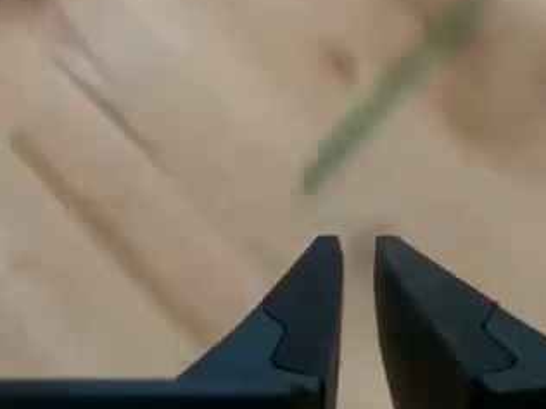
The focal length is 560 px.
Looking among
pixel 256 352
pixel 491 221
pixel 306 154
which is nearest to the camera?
pixel 256 352

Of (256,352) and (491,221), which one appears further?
(491,221)

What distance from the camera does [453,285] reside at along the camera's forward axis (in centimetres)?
8.2

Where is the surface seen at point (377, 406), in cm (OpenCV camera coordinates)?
(4.0, 7.6, 21.3)

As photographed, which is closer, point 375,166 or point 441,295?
point 441,295

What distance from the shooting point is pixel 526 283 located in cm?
19.8

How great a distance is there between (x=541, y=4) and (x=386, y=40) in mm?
60

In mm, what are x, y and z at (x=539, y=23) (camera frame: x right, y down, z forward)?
(101, -68, 200)

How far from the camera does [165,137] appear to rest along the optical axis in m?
0.246

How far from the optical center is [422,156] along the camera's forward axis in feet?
0.695

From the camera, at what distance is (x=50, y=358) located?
10.13 inches

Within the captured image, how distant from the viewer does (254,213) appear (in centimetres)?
23.2

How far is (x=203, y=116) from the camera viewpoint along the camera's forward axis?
0.791ft

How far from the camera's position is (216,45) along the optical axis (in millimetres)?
241

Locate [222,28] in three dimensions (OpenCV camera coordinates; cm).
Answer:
(-2.2, -7.6, 24.0)

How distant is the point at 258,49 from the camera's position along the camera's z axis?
9.25 inches

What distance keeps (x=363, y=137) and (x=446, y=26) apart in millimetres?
54

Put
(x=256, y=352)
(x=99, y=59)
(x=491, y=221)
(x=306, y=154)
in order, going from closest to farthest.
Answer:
(x=256, y=352) < (x=491, y=221) < (x=306, y=154) < (x=99, y=59)

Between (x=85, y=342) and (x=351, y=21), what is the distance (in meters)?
0.177

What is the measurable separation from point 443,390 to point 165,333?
0.616 feet

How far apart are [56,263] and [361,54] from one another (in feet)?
0.531

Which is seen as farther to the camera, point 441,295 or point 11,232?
point 11,232

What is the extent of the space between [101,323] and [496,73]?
0.193m
